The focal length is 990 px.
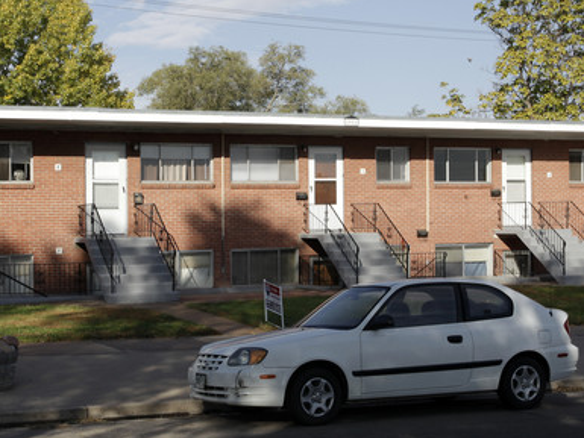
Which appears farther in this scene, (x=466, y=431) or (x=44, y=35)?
(x=44, y=35)

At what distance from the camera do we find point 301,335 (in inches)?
435

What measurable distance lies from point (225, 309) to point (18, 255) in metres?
6.91

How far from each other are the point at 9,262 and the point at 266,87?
153 ft

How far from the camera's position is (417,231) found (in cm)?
2987

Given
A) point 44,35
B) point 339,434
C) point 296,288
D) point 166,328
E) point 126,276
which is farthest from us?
point 44,35

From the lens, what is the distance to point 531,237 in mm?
30232

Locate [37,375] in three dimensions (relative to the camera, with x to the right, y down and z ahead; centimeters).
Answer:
(-353, 216, 1360)

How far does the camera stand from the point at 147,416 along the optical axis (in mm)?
11709

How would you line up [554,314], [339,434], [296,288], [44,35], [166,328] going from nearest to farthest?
[339,434] < [554,314] < [166,328] < [296,288] < [44,35]

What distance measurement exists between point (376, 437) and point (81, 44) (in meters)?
38.4

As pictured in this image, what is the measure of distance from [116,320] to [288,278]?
9.94m

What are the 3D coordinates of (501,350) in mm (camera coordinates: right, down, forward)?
(2469, 1557, 11855)

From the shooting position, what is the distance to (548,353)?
39.9 ft

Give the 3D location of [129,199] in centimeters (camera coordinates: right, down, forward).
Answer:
(-441, -54, 2672)

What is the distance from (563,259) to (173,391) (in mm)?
19067

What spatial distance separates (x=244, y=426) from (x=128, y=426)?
4.26 ft

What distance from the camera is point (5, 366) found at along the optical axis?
1239cm

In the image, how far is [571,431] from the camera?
416 inches

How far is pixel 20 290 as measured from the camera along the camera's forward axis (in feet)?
83.4

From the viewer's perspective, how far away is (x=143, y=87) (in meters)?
69.1

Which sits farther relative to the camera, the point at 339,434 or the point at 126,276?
the point at 126,276

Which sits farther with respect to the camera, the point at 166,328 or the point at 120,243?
the point at 120,243
